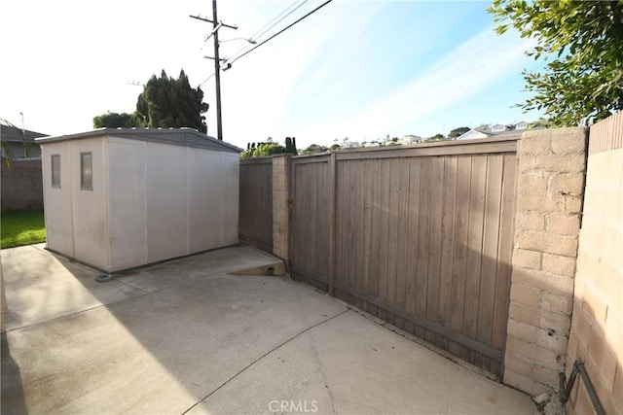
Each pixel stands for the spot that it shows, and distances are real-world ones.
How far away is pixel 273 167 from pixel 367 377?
12.5 feet

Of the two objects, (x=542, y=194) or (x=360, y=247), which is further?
(x=360, y=247)

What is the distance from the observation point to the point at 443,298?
3066mm

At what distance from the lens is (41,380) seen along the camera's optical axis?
238 cm

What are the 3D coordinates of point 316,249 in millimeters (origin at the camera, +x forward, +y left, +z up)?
(4742, -82, -639)

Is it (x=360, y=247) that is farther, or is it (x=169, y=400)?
(x=360, y=247)

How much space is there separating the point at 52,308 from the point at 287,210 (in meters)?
3.29

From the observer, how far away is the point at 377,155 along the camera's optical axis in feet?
12.1

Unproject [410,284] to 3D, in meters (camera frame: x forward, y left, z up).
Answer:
(3.37, -1.07, -0.83)

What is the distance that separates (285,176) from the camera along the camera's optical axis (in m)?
5.22

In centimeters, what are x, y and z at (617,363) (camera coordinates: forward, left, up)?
(137, -135, -69)

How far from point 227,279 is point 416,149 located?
10.7ft

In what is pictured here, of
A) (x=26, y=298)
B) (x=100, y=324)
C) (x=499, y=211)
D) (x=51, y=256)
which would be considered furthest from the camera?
(x=51, y=256)

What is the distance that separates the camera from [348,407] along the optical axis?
2.22 meters

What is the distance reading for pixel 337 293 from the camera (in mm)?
4367

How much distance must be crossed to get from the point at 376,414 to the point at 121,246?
14.9 feet

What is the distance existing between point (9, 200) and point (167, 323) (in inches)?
495

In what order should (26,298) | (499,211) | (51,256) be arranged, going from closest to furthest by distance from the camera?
(499,211) < (26,298) < (51,256)

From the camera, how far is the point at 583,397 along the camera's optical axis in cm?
178

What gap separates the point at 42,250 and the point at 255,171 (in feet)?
15.1

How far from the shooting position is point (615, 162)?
1.56 metres

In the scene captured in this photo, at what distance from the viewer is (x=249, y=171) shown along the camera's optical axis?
21.5 feet
